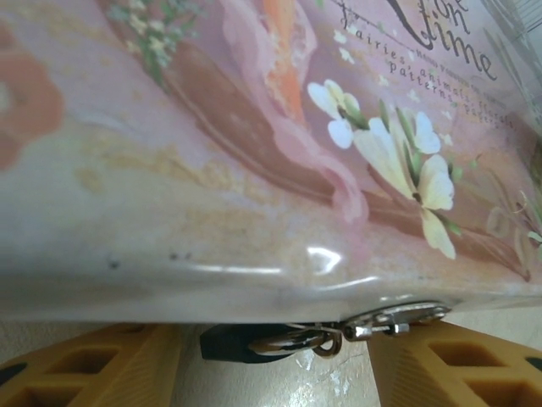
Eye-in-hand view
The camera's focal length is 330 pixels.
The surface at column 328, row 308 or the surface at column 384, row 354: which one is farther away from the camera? The surface at column 384, row 354.
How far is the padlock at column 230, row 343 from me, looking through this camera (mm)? 96 millimeters.
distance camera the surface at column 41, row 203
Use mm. 31 millimeters.
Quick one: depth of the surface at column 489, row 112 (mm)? 92 millimeters.
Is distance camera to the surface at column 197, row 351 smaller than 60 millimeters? Nope.
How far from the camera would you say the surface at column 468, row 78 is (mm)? 94 millimeters.
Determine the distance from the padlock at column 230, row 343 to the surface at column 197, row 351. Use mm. 22 millimeters.
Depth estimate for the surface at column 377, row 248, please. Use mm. 52 millimeters.
